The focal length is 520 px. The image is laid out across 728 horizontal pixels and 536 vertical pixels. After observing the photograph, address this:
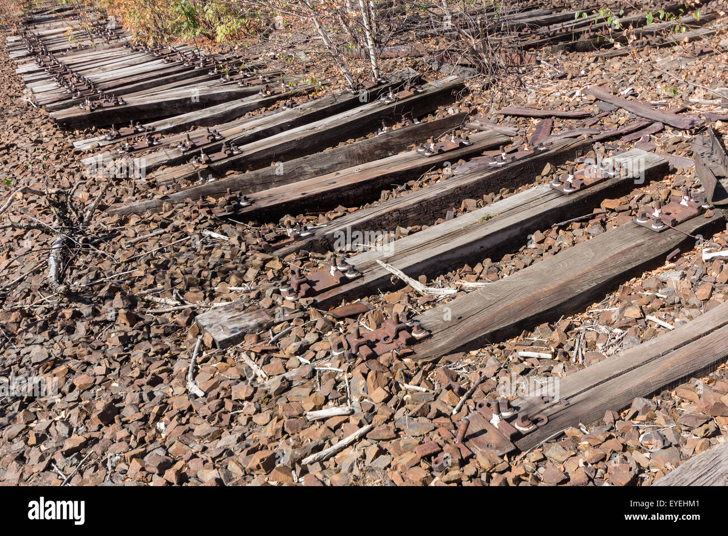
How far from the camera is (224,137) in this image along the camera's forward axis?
19.1 ft

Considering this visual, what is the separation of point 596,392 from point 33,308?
3.48 m

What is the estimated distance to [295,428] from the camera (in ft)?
8.22

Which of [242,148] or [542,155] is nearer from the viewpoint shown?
[542,155]

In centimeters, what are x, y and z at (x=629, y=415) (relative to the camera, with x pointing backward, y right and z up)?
(-239, 122, -68)

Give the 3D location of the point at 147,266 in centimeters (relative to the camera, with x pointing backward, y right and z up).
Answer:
(-380, -158, 1)

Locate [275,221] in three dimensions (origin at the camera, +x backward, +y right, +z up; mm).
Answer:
(-4504, -766, 404)

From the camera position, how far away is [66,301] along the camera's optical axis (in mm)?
3479

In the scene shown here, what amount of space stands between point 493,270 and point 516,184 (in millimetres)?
1403

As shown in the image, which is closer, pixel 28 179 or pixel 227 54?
pixel 28 179

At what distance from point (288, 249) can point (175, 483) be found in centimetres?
192

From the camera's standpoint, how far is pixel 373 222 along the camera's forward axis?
4172 millimetres

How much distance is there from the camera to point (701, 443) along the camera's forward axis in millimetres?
2211

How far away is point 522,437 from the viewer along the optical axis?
2303 mm

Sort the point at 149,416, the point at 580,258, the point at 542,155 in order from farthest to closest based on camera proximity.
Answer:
the point at 542,155 > the point at 580,258 > the point at 149,416

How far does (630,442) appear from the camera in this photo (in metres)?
2.29

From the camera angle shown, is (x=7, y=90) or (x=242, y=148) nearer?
(x=242, y=148)

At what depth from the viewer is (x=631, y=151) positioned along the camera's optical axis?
4.46 m

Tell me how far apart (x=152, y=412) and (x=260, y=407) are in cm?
56

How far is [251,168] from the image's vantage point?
5.50 m

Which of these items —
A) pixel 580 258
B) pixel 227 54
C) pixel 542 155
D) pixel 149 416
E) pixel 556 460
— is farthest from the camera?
pixel 227 54

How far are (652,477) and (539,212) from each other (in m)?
2.13
